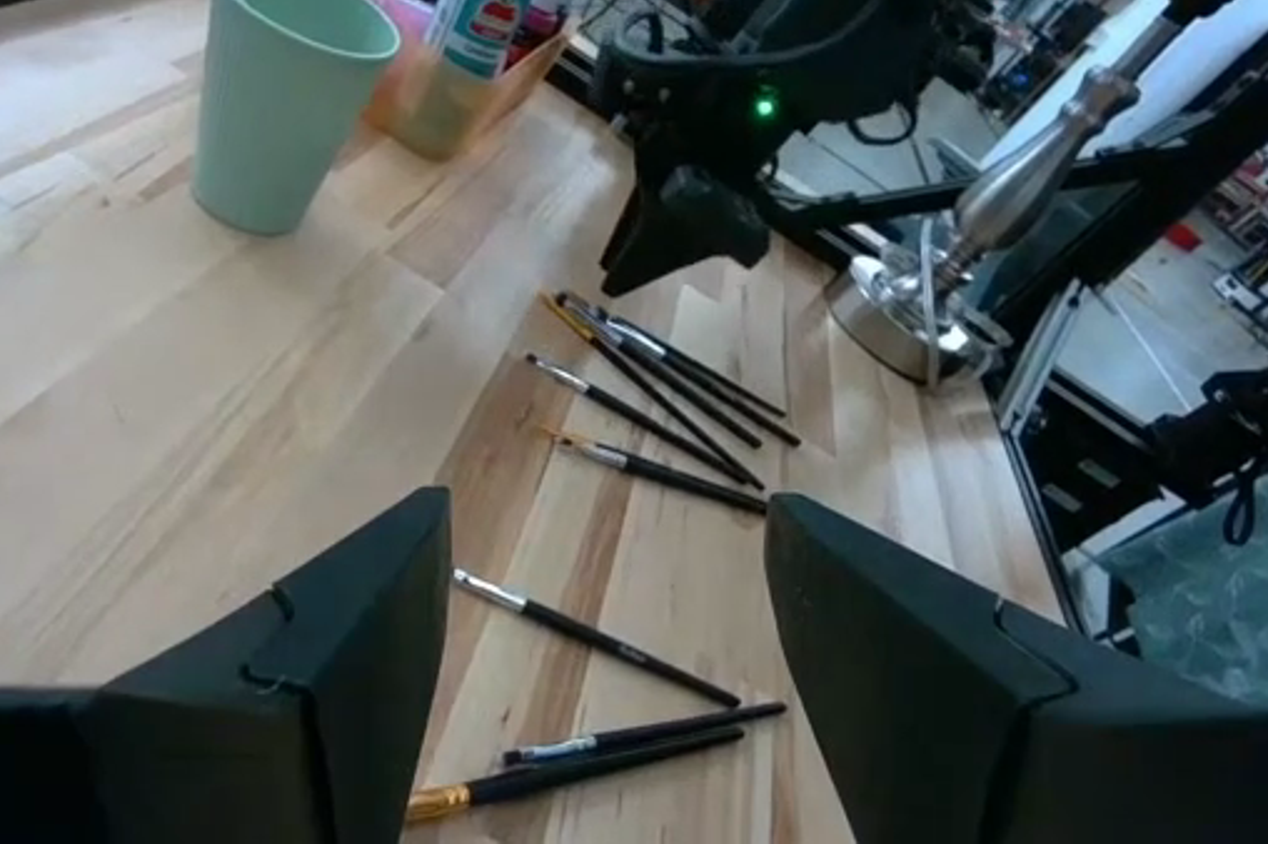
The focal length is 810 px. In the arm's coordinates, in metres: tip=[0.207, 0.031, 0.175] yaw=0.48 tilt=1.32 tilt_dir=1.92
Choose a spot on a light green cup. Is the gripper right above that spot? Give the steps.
Light green cup: pixel (303, 41)
Going straight down, the gripper lands: below the image
Gap right in the image ≈ -0.097 m
Gap up in the image ≈ 0.265 m
Image right, in the arm's axes = (cos(yaw), sin(yaw)) = (cos(0.48), sin(0.48)) = (0.887, 0.462)
Image up, in the arm's axes = (-sin(yaw), cos(yaw)) = (-0.462, 0.887)
Move = gap right · image right + gap up · image up = -0.097 · (0.887, 0.462) + 0.265 · (-0.462, 0.887) = (-0.208, 0.190) m
New position = tip + move = (0.207, 0.031) + (-0.208, 0.190) = (-0.001, 0.221) m
Distance to move = √((-0.208)² + 0.190²) = 0.282 m
Lined up (within 0.02 m)? 0.282 ≥ 0.02, so no
